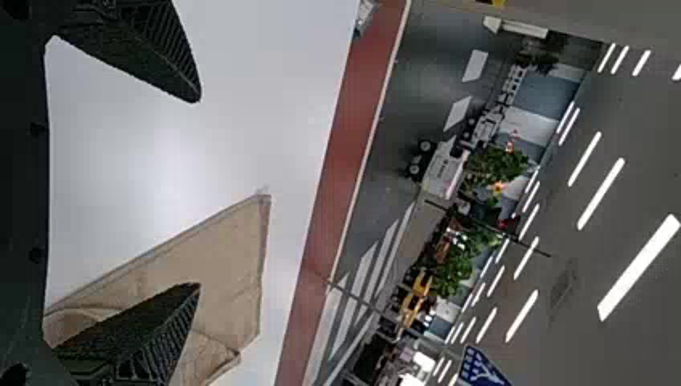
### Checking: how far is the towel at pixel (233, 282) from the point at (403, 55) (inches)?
118.5 in or so.

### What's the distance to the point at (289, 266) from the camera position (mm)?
Its depth is about 672 mm.

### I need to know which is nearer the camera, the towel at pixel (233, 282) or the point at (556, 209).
Going with the towel at pixel (233, 282).

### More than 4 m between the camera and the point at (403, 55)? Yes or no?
No.

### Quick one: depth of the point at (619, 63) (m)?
Close to 7.973 m.

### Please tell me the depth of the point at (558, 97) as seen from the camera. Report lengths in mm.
Close to 11638 mm.

